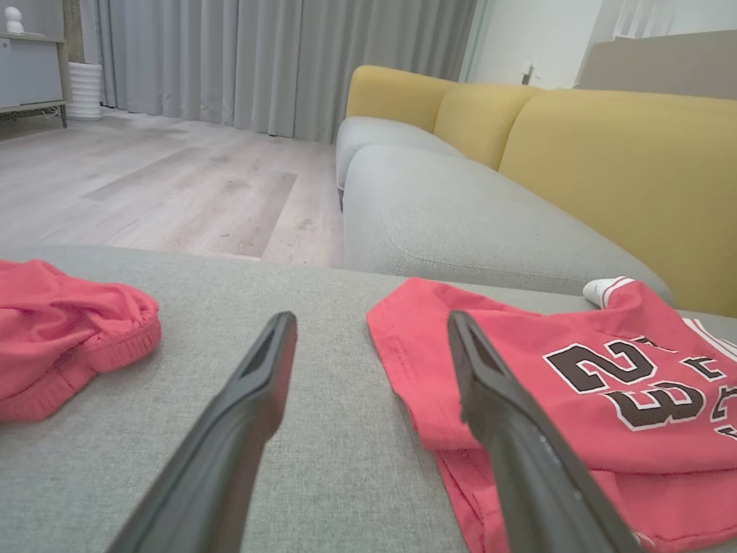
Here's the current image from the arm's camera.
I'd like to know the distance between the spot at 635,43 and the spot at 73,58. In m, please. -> 3.25
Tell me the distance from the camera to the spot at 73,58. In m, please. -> 2.58
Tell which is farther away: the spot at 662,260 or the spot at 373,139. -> spot at 373,139
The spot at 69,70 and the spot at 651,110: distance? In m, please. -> 3.02
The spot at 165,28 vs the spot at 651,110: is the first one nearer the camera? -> no
